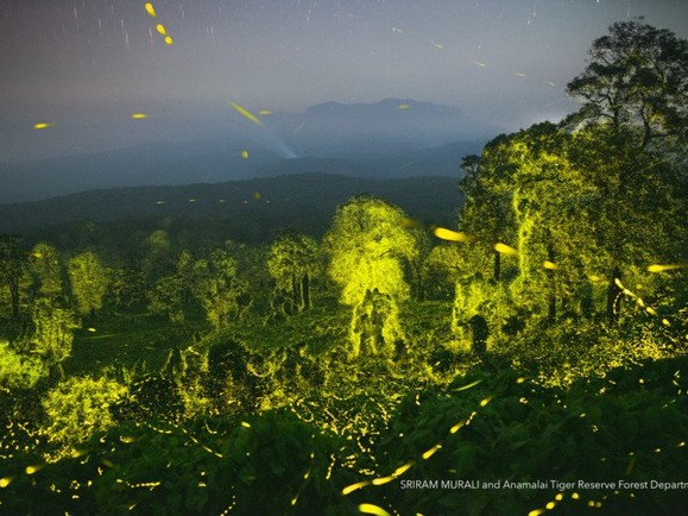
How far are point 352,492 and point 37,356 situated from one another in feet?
117

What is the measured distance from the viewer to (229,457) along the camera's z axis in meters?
5.25

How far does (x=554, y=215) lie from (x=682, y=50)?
33.0ft

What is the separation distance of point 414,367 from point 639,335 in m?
10.5

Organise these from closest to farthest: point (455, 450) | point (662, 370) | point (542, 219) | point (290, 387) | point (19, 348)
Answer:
1. point (455, 450)
2. point (662, 370)
3. point (290, 387)
4. point (542, 219)
5. point (19, 348)

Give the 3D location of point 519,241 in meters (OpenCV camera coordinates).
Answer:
(9.64, -0.87, 25.14)

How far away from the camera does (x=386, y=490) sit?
202 inches

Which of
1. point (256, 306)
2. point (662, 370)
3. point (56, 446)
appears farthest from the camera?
point (256, 306)

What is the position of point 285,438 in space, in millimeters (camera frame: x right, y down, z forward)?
(-694, 2145, 5440)

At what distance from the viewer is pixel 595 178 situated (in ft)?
70.4

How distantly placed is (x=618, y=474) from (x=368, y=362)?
18.1 metres

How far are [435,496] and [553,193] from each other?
21.8 metres

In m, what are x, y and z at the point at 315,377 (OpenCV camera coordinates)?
(-1.21, 5.08, 19.43)

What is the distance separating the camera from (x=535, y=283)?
24.6 meters

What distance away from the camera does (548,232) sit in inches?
949

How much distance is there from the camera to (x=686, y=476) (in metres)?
4.56

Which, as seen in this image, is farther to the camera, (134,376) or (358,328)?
(358,328)

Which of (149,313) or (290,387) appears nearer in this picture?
(290,387)

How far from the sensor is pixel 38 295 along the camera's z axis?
64468 millimetres

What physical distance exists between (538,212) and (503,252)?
24.9ft

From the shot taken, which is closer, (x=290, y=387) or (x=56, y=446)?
(x=56, y=446)

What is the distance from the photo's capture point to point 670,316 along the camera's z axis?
864cm

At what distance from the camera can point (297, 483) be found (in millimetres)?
5137
